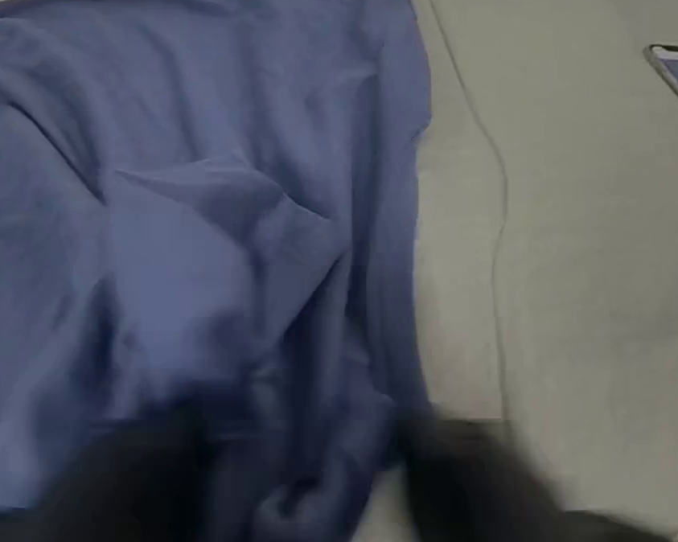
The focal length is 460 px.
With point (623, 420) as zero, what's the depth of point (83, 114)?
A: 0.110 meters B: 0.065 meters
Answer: B
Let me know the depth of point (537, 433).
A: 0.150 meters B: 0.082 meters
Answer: A
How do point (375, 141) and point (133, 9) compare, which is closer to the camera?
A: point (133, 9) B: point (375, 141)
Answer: B
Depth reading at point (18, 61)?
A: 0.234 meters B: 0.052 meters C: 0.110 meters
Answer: A
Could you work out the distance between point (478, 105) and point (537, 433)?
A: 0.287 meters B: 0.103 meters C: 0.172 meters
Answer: C
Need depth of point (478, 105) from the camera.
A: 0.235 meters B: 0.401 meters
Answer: A
